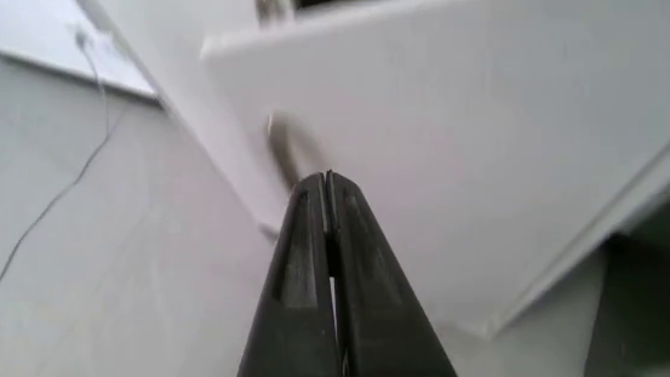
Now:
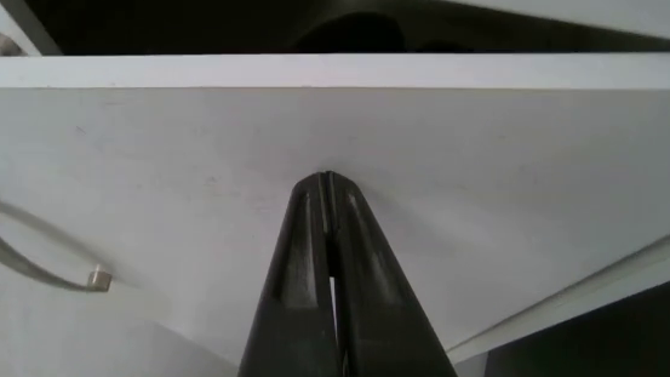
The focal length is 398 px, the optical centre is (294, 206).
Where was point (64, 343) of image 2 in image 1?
[194, 286]
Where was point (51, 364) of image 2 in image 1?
[183, 302]
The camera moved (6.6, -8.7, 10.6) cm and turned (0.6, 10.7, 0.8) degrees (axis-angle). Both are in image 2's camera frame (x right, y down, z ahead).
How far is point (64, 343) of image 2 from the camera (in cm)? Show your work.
In image 1: (194, 286)
Lens distortion: small
Corrected for the turn = (194, 286) rotated by (-0.6, -10.7, -0.8) degrees = (111, 298)
Parallax in x = 111 − 64 = 47 px
Pixels from centre = 111 − 294 = -183 px
Depth = (focal length × move right − pixels from centre × move ahead) / parallax = (398 × 6.6 − (-183) × 10.6) / 47 = (2626.8 − (-1939.8)) / 47 = 4566.6 / 47 = 97.2 cm
